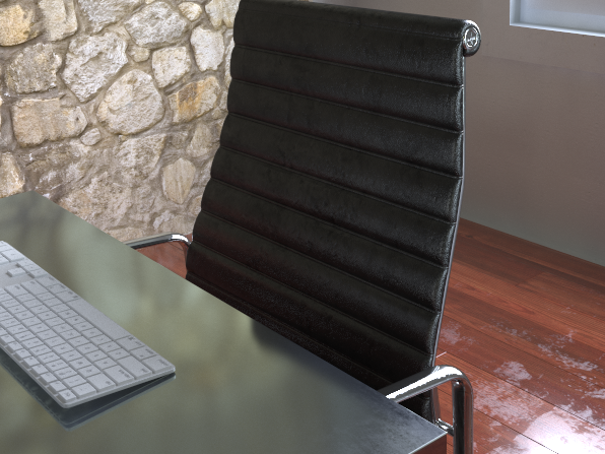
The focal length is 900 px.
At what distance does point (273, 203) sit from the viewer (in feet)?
4.13

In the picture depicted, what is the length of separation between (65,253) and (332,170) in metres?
0.36

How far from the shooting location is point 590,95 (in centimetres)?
272

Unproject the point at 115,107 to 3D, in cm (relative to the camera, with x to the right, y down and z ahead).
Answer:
(-60, -38, 284)

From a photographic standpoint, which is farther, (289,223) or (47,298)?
(289,223)

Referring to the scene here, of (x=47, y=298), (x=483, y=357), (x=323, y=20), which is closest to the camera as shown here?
(x=47, y=298)

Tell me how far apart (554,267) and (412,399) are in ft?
6.03

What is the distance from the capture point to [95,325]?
96 cm

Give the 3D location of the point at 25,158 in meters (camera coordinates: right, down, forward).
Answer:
(-0.84, -0.21, 2.70)

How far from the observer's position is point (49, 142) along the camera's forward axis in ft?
8.98

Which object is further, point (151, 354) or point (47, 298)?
point (47, 298)

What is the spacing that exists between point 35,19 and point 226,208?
155 cm

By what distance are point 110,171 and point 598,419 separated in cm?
165

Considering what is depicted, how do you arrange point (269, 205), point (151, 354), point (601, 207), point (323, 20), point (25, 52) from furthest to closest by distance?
point (601, 207) → point (25, 52) → point (269, 205) → point (323, 20) → point (151, 354)

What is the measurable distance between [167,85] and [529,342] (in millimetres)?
1412

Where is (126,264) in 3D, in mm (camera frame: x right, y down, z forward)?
(-221, 47, 1129)

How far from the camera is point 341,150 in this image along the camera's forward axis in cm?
116

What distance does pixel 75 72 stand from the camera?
2.72 meters

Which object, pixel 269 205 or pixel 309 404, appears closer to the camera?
pixel 309 404

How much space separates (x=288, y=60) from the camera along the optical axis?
1.21m

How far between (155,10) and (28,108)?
52cm

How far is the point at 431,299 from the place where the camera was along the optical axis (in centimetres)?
104

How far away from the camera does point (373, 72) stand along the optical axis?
3.61ft
